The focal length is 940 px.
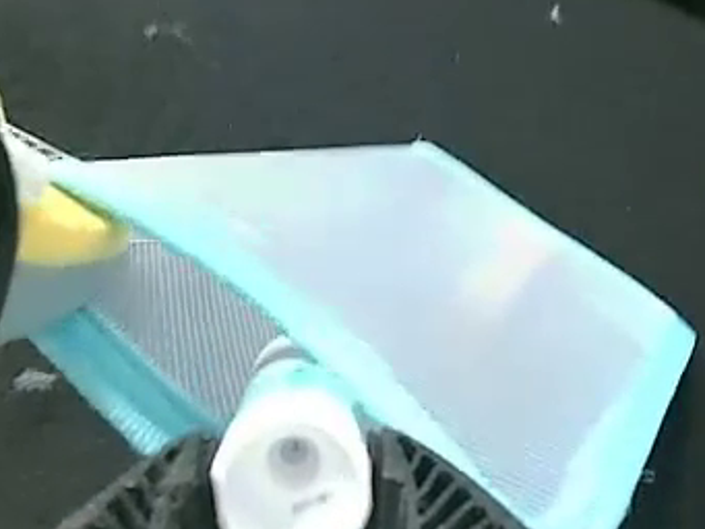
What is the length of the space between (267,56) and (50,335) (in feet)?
0.684

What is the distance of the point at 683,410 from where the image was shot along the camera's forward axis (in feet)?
0.982

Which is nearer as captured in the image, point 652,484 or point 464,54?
point 652,484

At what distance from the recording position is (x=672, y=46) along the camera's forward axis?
405 mm

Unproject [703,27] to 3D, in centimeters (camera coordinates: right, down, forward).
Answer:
(15.3, -10.3, 41.5)

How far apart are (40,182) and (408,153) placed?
199mm

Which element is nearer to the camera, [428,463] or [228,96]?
[428,463]

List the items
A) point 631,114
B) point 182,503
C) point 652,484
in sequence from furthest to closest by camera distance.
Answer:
1. point 631,114
2. point 652,484
3. point 182,503

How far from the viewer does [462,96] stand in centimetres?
37.4

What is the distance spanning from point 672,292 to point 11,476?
223 millimetres

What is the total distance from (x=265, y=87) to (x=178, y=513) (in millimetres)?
276

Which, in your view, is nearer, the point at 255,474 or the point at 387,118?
the point at 255,474

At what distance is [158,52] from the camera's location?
0.373 m

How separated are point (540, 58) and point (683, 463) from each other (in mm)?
181

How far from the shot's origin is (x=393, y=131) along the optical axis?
0.358 m

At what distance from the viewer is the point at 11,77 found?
358 mm

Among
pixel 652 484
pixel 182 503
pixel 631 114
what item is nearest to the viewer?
pixel 182 503

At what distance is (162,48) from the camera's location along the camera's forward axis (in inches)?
14.72

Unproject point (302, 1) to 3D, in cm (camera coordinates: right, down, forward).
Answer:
(-2.1, -11.1, 39.9)

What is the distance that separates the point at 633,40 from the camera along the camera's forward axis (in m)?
0.405

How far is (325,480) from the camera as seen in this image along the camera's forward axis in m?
0.117

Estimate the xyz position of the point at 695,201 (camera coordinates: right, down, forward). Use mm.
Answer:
(128, -23, 352)

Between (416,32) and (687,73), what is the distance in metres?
0.114
